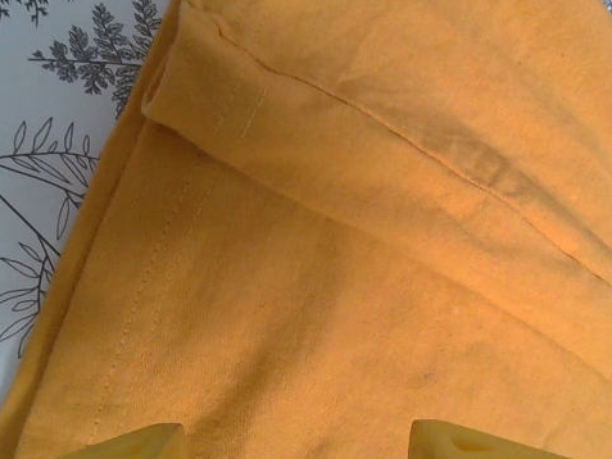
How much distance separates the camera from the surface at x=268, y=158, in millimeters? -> 138 mm, roughly.
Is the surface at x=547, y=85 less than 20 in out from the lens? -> Yes.
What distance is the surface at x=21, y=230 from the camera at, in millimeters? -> Around 112 mm.
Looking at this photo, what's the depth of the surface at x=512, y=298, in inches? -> The depth is 7 in.
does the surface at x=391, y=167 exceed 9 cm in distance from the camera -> Yes.
